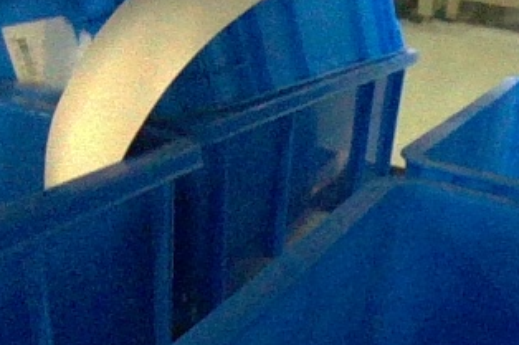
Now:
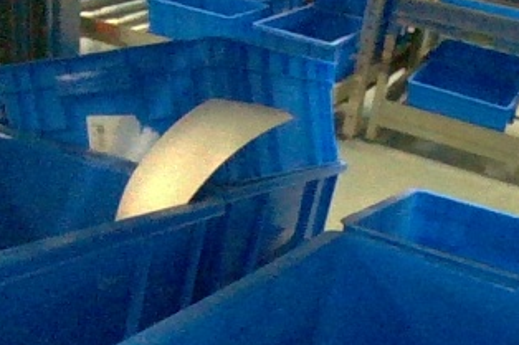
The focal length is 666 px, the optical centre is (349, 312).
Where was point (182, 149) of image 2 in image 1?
[114, 64]
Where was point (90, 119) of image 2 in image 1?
[6, 31]
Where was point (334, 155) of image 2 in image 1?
[397, 42]
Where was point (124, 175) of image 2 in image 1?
[44, 120]
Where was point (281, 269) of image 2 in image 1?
[265, 298]
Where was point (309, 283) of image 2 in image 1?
[344, 285]
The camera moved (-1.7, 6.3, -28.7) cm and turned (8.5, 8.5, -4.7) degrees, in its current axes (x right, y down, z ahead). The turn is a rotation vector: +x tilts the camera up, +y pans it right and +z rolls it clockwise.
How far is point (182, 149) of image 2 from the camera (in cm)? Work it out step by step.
In image 1: (114, 64)
Lens distortion: small
Without the rotation = (114, 64) rotated by (-8.5, -8.5, 4.7) degrees = (28, 137)
Disparity in x = 28 - 182 = -154 px
Pixels from centre = 28 - 349 = -321 px
Depth = (focal length × move right - pixels from centre × move ahead) / disparity = (666 × (-1.7) - (-321) × (-28.7)) / (-154) = (-1132.2 - 9212.7) / (-154) = -10344.9 / (-154) = 67.2 cm
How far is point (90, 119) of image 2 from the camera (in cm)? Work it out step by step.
In image 1: (6, 31)
Lens distortion: small
Without the rotation = (6, 31) rotated by (-8.5, -8.5, 4.7) degrees = (-84, 91)
Disparity in x = -84 - 90 = -174 px
Pixels from centre = -84 - 349 = -433 px
Depth = (focal length × move right - pixels from centre × move ahead) / disparity = (666 × (-1.7) - (-433) × (-28.7)) / (-174) = (-1132.2 - 12427.1) / (-174) = -13559.3 / (-174) = 77.9 cm
